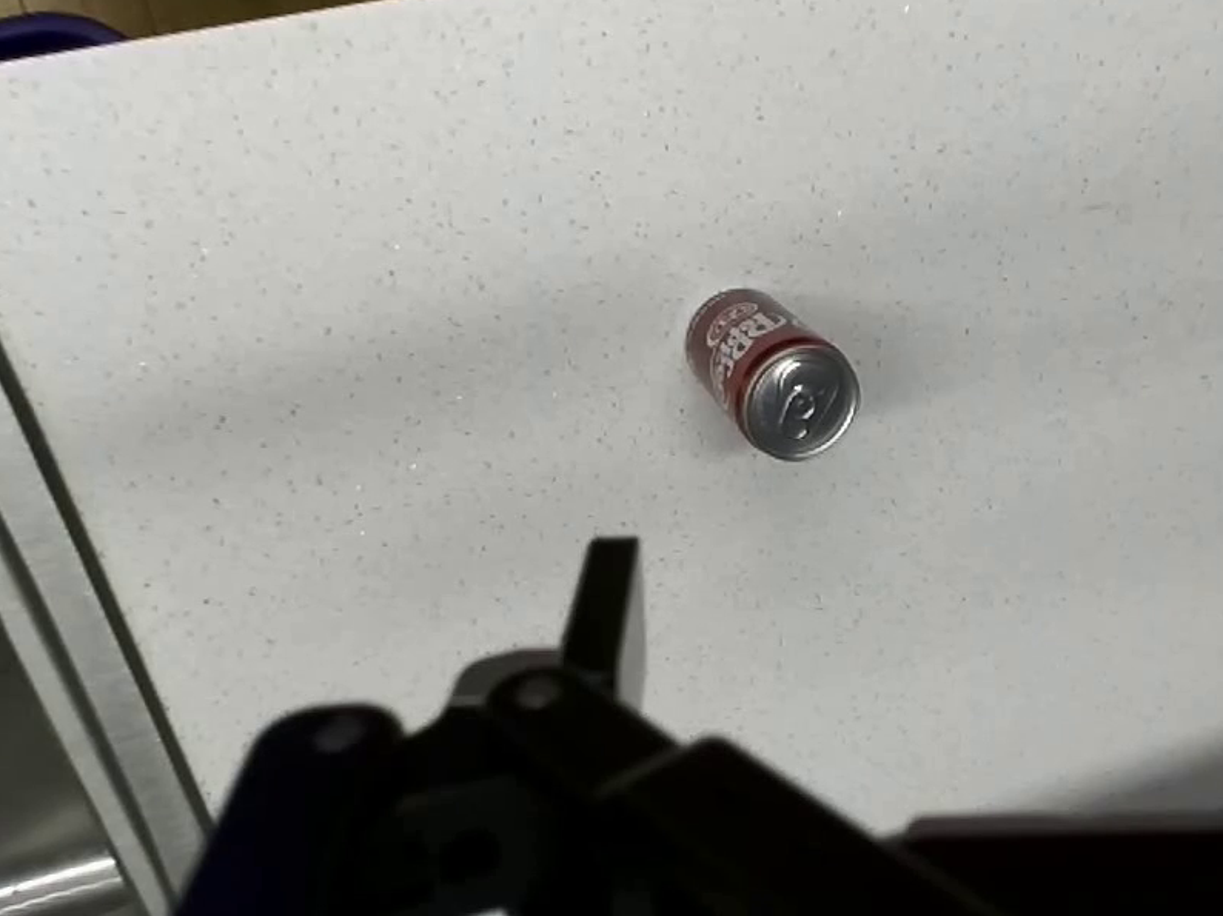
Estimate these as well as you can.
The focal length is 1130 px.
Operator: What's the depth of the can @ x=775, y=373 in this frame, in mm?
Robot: Its depth is about 484 millimetres.
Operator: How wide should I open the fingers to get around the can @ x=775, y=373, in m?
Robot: About 0.053 metres, judging by the image.
